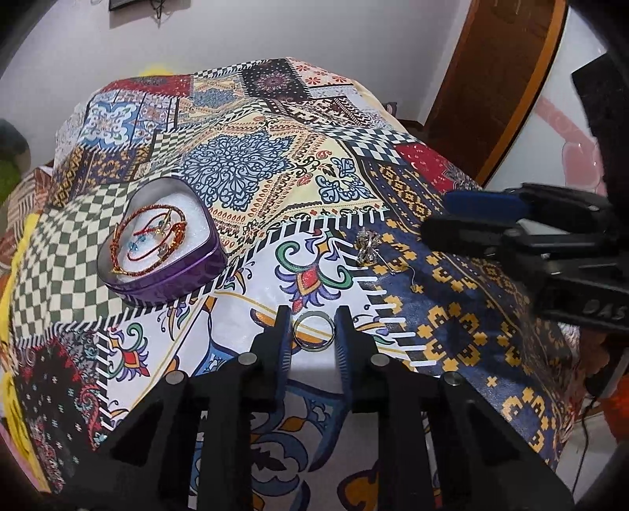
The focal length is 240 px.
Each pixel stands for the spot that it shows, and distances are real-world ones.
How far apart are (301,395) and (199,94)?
633mm

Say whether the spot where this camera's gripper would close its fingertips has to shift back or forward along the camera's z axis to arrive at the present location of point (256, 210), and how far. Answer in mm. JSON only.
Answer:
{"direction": "forward", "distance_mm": 57}

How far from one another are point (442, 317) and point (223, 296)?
0.425 ft

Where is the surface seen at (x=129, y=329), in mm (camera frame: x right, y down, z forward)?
(-135, 55, 130)

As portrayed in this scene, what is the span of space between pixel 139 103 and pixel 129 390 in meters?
0.498

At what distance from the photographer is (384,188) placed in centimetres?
21.6

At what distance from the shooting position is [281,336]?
9.4cm

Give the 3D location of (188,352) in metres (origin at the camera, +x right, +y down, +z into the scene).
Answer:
(-0.079, 0.061, 0.126)

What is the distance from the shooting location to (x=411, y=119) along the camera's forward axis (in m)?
1.842

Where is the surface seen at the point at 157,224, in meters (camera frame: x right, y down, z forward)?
(-0.117, -0.021, 0.151)

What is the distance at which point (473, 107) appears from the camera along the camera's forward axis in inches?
49.09

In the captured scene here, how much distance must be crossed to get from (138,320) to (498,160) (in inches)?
52.27

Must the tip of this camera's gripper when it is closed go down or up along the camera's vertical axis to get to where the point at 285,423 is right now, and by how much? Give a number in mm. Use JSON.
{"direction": "down", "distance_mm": 39}

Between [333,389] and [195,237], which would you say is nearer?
[333,389]

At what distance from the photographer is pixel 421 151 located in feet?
0.971

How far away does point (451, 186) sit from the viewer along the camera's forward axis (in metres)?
0.255

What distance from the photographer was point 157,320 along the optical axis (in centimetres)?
13.7

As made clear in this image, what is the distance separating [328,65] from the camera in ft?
3.820

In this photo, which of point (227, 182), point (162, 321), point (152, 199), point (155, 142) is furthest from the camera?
point (155, 142)

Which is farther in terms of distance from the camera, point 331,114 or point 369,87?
point 369,87

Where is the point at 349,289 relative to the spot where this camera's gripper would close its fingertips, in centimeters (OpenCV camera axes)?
(1.9, -1.5, 0.3)

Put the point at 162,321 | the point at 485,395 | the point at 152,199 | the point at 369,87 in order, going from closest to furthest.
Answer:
the point at 485,395, the point at 162,321, the point at 152,199, the point at 369,87

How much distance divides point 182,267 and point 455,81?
2.163 meters

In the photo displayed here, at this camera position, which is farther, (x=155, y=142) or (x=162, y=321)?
(x=155, y=142)

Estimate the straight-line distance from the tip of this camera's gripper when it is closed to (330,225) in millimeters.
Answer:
65

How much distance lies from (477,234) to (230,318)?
122 millimetres

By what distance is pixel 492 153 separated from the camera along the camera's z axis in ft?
2.827
